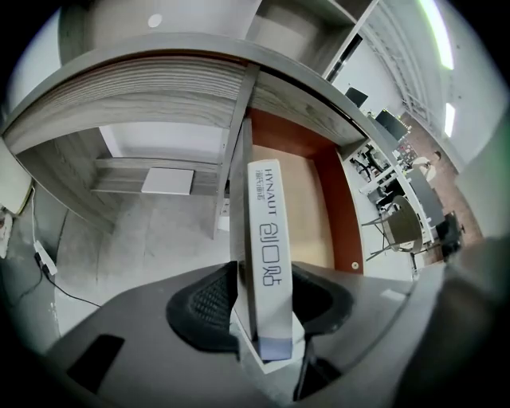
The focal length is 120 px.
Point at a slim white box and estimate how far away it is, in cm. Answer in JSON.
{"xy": [268, 213], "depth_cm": 7.2}
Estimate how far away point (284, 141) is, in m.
0.20
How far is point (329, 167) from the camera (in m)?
0.22
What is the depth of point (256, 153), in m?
0.20
